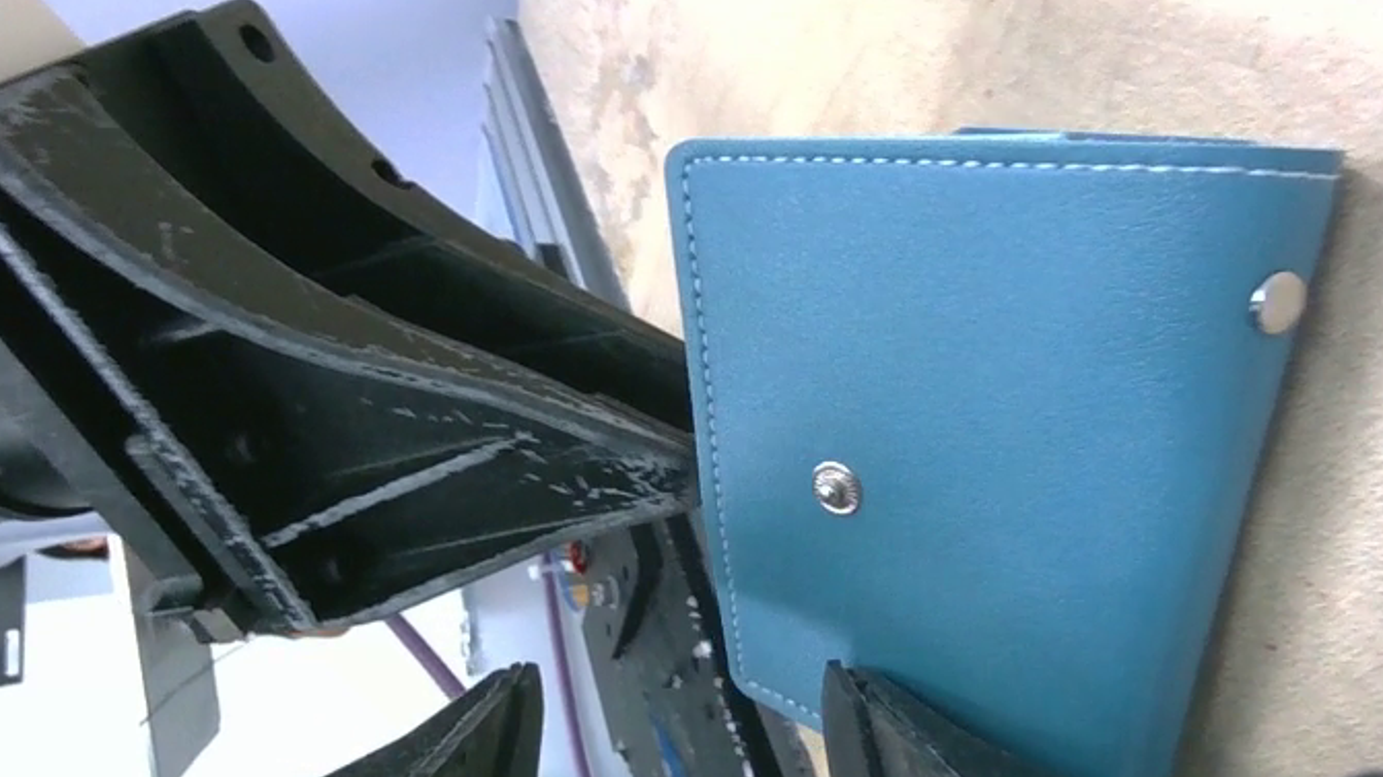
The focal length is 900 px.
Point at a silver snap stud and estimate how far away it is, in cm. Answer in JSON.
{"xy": [1278, 299], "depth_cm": 9.2}
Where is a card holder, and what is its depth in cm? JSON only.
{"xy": [992, 306], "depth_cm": 10.7}
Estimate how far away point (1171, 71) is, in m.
0.12
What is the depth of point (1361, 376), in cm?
9.7
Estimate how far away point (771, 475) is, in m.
0.14
